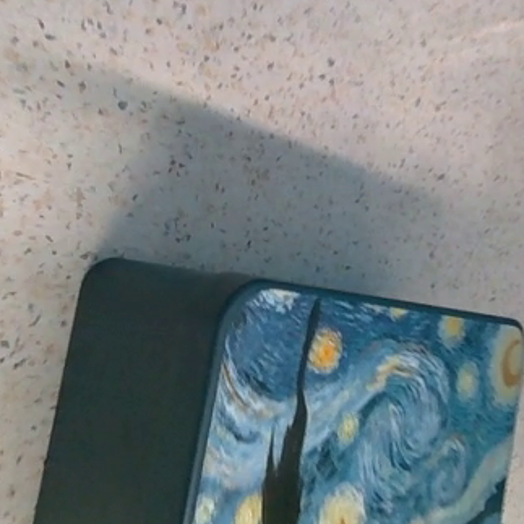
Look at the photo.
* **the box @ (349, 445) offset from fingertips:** Right: 1.9 cm / down: 7.5 cm / forward: 6.8 cm.
